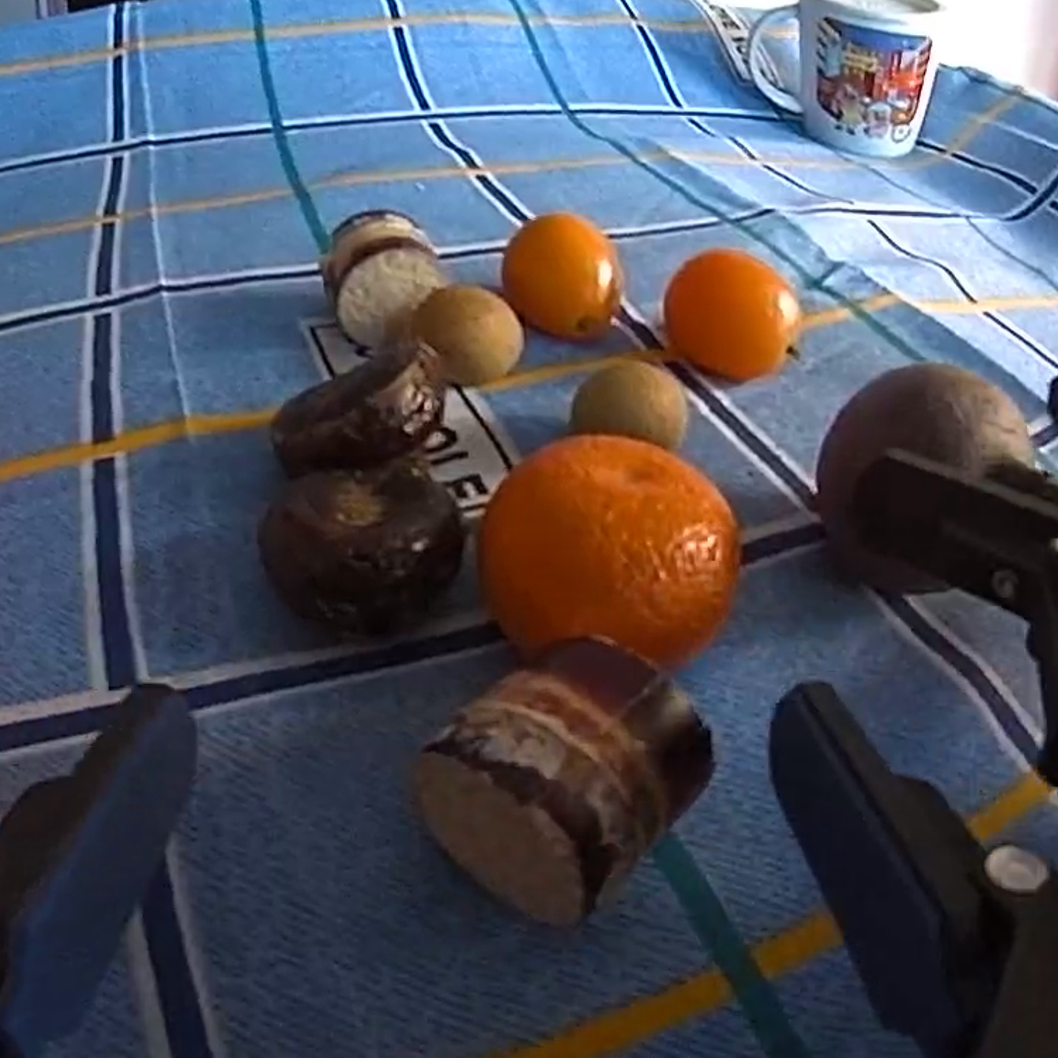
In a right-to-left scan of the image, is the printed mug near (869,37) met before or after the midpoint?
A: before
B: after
A
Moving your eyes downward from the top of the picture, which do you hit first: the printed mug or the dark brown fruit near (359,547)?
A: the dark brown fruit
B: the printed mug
B
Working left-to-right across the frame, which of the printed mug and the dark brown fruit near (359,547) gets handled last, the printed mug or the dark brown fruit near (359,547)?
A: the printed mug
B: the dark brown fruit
A
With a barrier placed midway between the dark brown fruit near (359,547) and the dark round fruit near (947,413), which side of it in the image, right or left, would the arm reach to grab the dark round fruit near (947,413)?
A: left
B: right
B
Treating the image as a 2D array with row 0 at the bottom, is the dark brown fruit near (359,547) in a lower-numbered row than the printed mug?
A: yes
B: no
A
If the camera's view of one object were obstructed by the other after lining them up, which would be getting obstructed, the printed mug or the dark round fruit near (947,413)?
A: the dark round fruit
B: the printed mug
B
